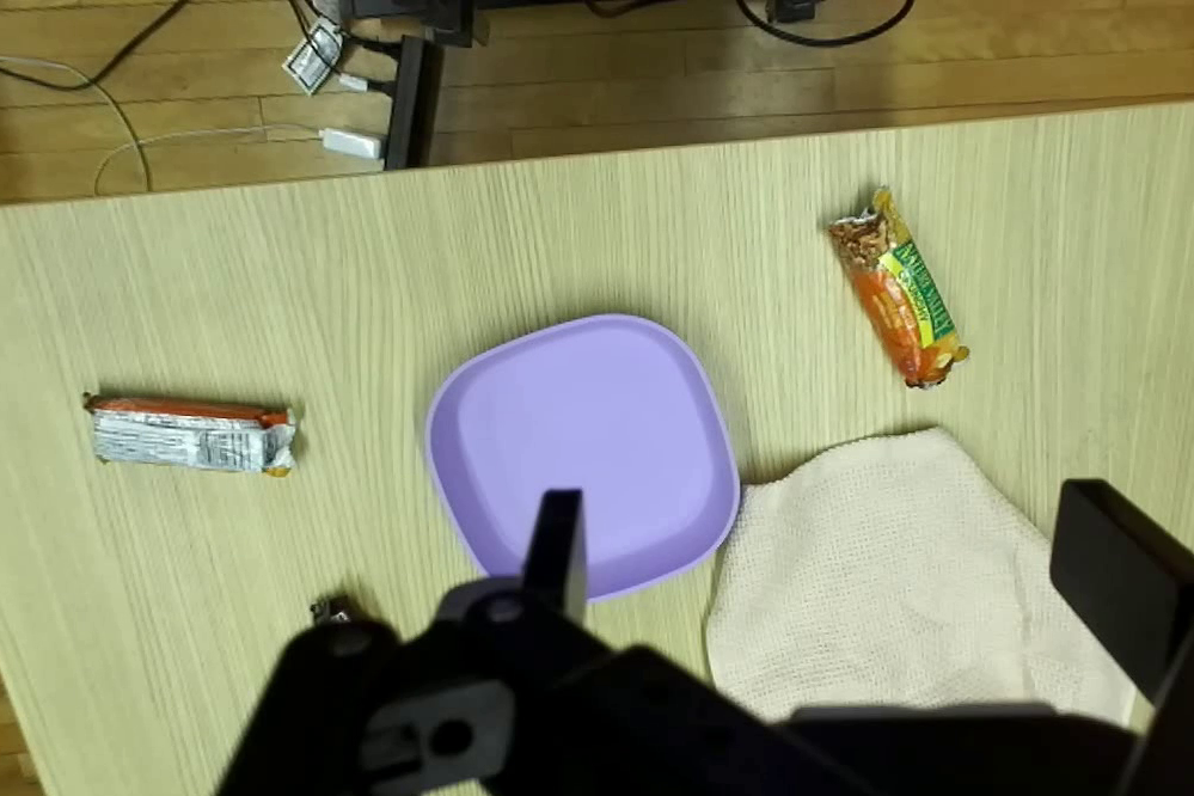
Am I right that the snack bar is wider than 10 centimeters? Answer: no
What's the span of the snack bar along its longest direction? (Unit: centimetres) Answer: 11.9 centimeters
Estimate the distance between the camera and the snack bar. (Unit: centimetres) Answer: 53.1 centimeters
